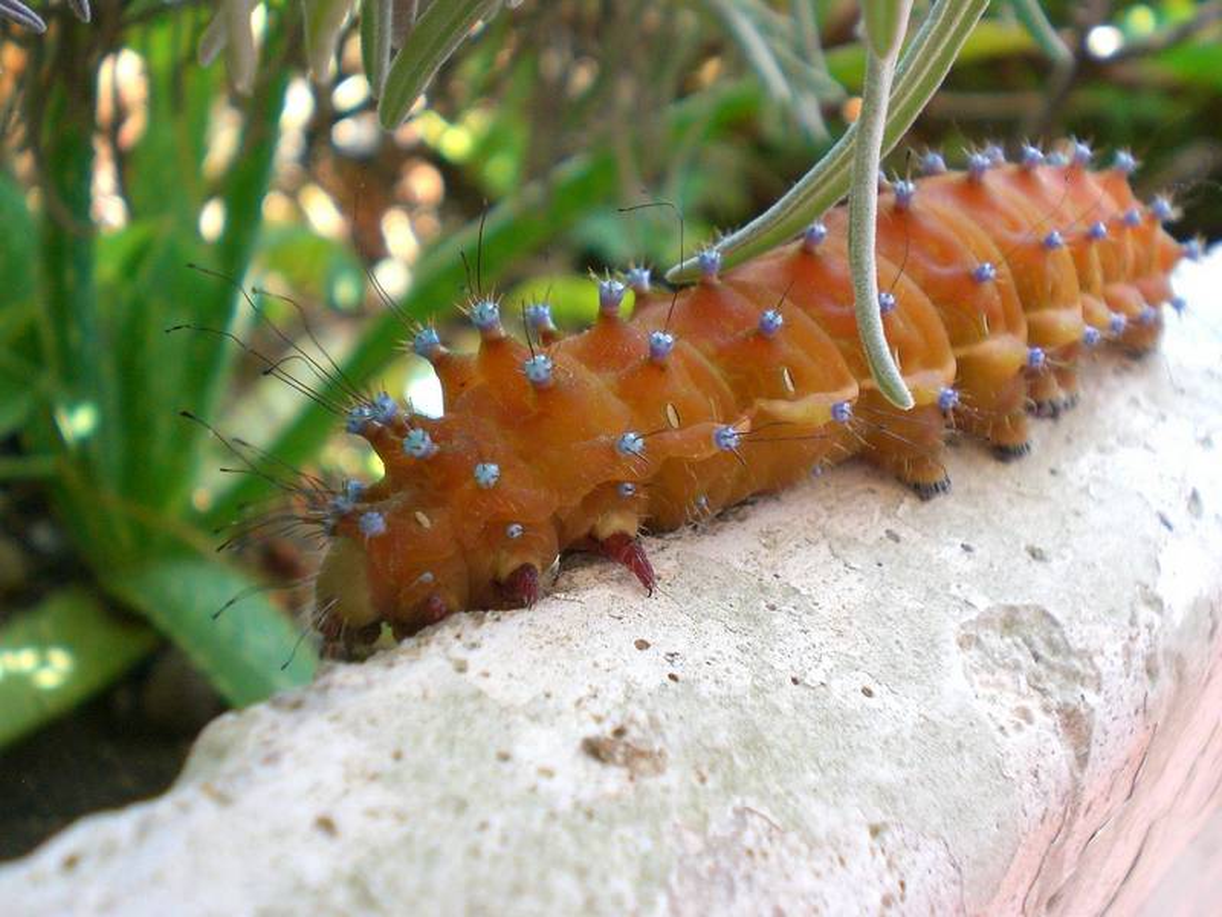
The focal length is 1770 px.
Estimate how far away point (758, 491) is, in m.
0.14
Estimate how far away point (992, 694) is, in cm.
12.0
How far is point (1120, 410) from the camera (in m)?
0.15
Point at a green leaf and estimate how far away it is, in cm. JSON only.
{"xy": [498, 255], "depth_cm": 19.3}
